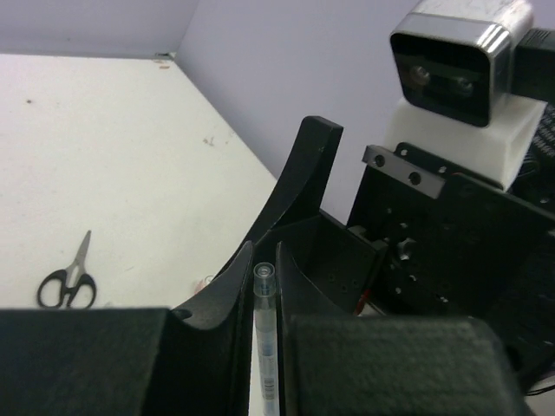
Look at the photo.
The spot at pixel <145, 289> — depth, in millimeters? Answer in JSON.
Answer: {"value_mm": 447}
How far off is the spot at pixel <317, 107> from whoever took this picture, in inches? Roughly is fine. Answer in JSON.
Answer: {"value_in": 28}
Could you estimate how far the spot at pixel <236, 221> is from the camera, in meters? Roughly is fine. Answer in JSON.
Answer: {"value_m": 0.62}
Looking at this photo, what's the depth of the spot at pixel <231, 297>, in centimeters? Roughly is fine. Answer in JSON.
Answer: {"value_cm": 9}
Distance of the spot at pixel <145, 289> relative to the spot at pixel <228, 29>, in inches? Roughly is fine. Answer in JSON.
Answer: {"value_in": 24}
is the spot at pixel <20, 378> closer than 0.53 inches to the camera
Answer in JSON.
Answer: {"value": false}
